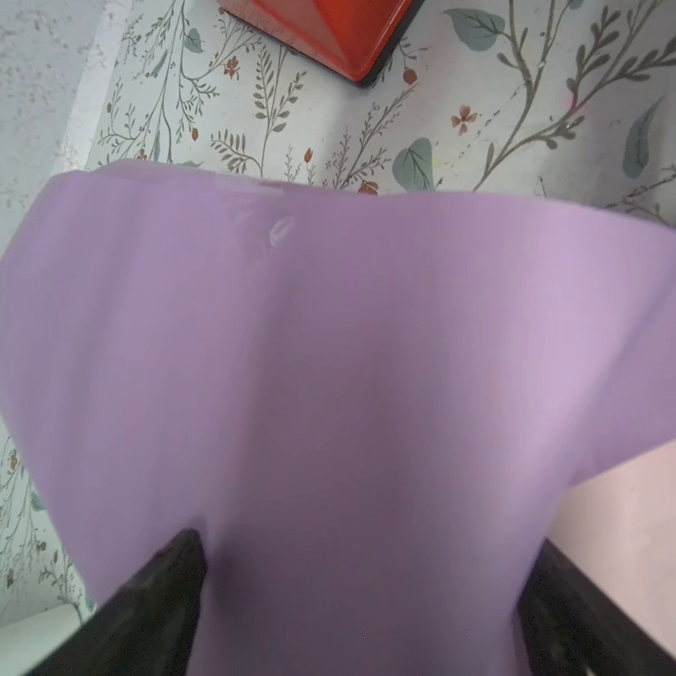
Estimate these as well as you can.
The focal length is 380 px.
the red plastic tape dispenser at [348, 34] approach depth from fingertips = 13.2 centimetres
